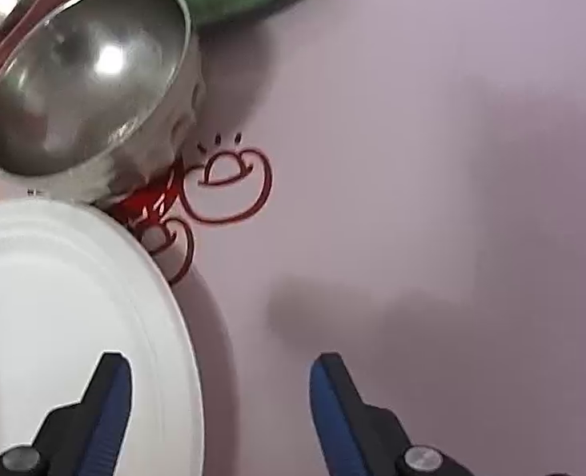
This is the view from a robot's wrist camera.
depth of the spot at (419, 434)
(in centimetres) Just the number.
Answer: 16.2
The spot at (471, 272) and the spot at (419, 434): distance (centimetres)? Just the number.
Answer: 6.3
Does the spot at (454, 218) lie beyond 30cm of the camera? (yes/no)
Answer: no
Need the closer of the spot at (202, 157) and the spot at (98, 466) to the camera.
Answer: spot at (98, 466)
